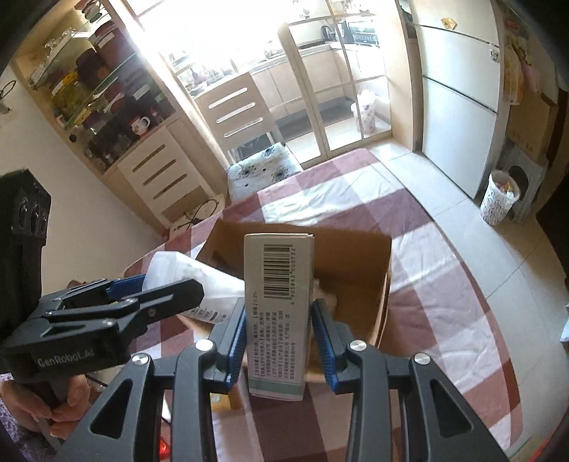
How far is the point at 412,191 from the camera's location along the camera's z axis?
1.235 metres

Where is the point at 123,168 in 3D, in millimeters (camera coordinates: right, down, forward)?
(-850, -418, 916)

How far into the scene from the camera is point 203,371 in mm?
69

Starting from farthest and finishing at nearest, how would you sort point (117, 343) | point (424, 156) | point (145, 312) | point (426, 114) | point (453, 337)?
point (424, 156) → point (426, 114) → point (453, 337) → point (145, 312) → point (117, 343)

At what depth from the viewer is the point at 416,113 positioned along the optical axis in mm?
1114

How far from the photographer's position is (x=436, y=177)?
120.8cm

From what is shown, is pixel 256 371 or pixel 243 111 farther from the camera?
pixel 243 111

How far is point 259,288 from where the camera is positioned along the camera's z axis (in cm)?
10.1

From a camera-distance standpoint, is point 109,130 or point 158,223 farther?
point 158,223

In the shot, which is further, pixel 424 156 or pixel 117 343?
pixel 424 156

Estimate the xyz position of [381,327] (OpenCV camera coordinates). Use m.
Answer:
(0.085, 0.068, 0.160)

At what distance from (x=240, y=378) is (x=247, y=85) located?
1.290 metres

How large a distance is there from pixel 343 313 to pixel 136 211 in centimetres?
140.1

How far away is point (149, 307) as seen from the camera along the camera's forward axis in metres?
0.097

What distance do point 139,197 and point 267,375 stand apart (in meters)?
1.275

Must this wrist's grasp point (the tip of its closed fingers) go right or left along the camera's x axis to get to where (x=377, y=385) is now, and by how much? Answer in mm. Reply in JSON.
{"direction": "right", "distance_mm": 32}

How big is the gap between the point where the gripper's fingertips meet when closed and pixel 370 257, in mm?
150

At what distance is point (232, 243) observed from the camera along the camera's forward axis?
323 mm

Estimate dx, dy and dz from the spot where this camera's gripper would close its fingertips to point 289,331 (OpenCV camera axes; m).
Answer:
(0.004, 0.004, -0.030)

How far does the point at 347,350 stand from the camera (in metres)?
0.076

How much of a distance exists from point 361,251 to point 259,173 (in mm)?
983

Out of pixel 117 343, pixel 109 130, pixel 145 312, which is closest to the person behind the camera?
pixel 117 343

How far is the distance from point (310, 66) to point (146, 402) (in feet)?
5.551

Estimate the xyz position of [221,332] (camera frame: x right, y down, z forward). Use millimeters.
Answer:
(-27, 40, 92)

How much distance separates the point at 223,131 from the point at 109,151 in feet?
2.290

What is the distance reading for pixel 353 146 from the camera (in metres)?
1.644

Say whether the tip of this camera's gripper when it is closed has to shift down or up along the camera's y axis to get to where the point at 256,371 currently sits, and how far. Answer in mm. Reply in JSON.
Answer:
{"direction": "down", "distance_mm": 31}
